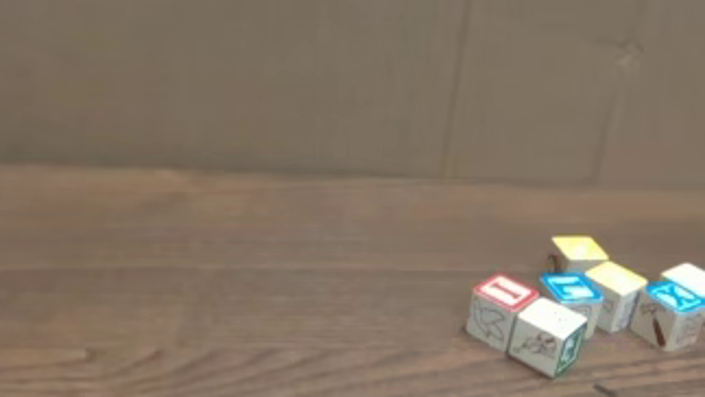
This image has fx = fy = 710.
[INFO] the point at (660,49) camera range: 24 inches
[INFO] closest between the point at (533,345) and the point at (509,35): the point at (533,345)
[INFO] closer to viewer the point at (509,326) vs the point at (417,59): the point at (509,326)
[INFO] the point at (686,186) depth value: 26 inches
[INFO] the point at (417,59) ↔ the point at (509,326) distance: 11 inches
